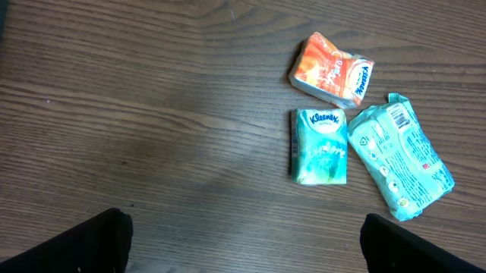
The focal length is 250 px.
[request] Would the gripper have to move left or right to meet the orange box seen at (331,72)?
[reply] right
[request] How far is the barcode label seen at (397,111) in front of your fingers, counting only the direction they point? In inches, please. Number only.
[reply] 6.7
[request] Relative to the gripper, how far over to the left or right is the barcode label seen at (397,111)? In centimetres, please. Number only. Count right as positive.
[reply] 15.9
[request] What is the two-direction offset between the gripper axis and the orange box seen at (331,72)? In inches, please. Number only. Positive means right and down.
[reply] (3.3, -0.9)
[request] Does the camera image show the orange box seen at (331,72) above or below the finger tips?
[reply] above
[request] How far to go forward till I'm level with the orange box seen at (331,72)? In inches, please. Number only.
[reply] 6.8
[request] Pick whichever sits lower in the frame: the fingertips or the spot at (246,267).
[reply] the spot at (246,267)
